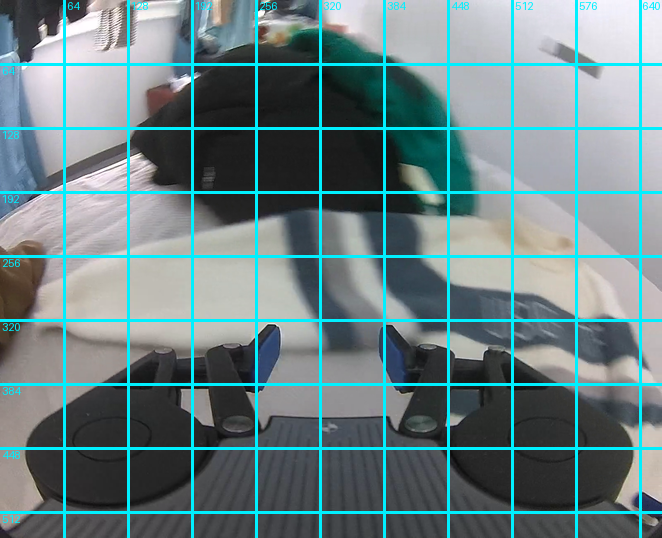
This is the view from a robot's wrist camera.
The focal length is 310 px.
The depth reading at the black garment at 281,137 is 35.6cm.
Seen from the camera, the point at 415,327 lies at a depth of 30.6cm.
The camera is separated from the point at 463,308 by 32.8cm.
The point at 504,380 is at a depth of 7.6cm.
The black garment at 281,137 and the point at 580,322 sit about 49.2cm from each other.
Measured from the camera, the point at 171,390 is 7.4cm away.
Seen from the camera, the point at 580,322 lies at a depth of 34.0cm.
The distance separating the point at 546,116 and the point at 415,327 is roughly 163.8cm.
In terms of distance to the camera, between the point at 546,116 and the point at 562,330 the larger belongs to the point at 546,116.
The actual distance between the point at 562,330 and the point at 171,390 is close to 43.3cm.
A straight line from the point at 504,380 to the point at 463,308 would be 27.3cm long.
